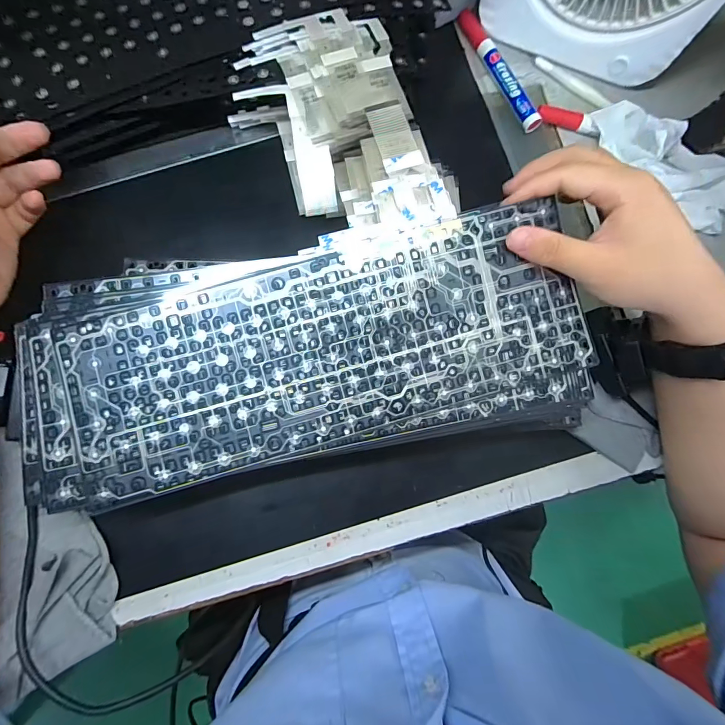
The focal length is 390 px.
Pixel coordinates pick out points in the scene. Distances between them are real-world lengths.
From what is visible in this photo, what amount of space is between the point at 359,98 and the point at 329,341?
18.7cm

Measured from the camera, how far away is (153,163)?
32.7cm

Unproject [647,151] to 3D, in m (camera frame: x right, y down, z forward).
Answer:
(0.260, -0.193, 0.351)

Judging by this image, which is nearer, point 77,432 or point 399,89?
point 77,432

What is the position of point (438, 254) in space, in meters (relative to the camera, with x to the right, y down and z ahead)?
(0.051, -0.073, 0.258)

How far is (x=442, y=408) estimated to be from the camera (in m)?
0.265

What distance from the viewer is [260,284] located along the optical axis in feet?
0.835

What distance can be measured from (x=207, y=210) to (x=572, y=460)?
1.254ft

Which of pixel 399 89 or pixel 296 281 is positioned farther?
pixel 399 89

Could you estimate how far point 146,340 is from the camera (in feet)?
0.831

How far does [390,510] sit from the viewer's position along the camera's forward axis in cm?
30.8

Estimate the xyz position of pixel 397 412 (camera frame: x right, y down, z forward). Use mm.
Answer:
(23, 33, 263)

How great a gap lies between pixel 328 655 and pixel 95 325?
10.69 inches

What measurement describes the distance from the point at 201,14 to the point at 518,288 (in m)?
0.329

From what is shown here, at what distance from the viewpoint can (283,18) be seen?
0.300 m

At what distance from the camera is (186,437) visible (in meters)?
0.251

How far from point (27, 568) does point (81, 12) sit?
429 millimetres

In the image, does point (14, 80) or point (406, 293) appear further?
point (14, 80)

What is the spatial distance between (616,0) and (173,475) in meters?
0.526

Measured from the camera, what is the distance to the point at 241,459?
0.836ft

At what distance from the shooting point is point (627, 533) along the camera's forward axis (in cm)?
116.4
